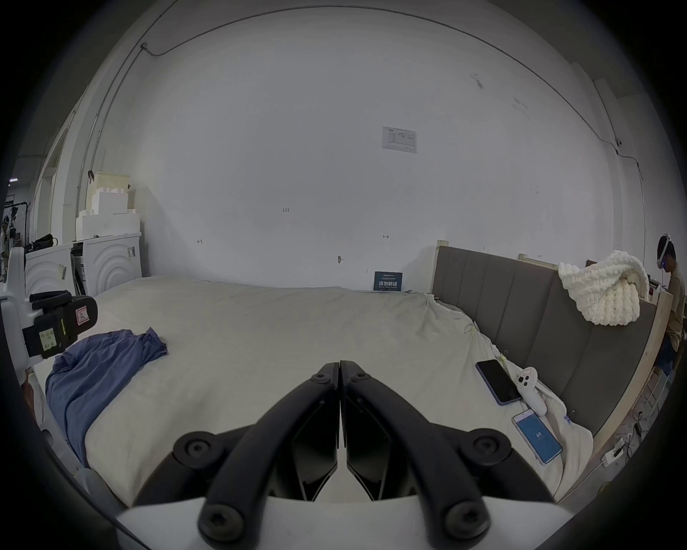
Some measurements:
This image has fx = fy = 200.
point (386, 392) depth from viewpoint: 73 mm
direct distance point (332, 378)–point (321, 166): 1240 mm
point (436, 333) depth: 656 mm
